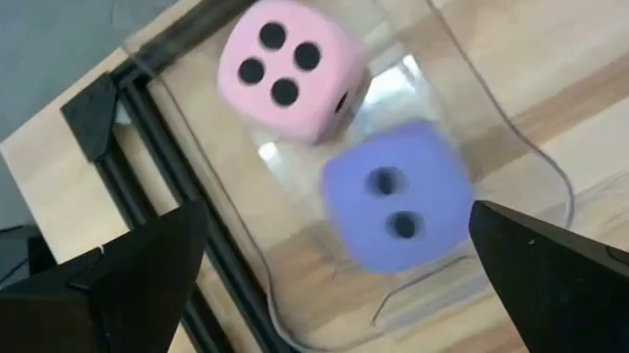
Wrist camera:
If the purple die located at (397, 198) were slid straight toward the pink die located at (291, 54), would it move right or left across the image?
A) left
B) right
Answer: A
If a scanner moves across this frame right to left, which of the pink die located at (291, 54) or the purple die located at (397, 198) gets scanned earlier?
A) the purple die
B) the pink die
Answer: A
